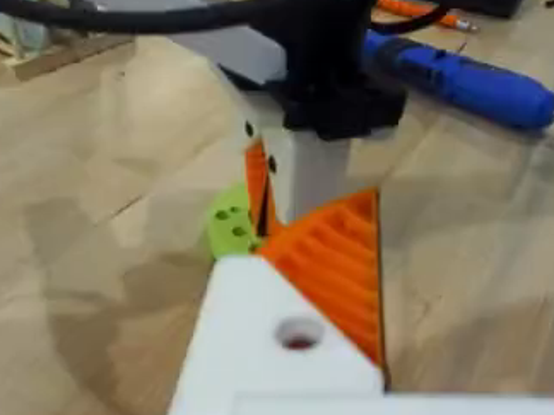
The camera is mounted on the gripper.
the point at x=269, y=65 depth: 27.4 cm.
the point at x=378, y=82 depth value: 28.9 cm.
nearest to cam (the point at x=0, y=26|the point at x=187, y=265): The point at x=187, y=265.
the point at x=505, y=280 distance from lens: 38.7 cm.
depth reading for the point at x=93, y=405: 32.5 cm.
